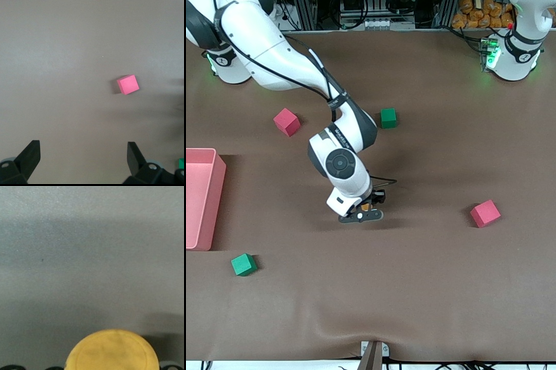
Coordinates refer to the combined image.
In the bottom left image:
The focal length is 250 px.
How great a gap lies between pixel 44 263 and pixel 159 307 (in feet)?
0.259

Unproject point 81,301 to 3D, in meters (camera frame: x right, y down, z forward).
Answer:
(-0.006, 0.015, 0.166)

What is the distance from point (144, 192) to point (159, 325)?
83 mm

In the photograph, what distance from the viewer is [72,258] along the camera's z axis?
0.161 metres

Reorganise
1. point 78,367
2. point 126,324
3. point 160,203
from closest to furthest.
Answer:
point 78,367 → point 160,203 → point 126,324

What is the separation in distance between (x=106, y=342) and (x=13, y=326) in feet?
0.312

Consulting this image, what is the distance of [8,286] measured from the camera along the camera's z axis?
7.04 inches

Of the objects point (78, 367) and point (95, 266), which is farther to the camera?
point (95, 266)

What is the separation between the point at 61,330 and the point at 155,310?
0.212 ft

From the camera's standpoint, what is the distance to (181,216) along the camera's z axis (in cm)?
13.9

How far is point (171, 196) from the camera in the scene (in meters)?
0.139

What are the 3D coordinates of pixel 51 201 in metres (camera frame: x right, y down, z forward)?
(-0.025, -0.048, 0.158)

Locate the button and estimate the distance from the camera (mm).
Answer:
(112, 369), 100 mm

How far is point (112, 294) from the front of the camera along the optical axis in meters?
0.160

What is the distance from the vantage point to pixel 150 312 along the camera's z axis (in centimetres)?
15.7

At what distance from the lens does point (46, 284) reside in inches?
6.71

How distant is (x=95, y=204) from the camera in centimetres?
15.0

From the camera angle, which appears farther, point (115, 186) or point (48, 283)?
point (48, 283)
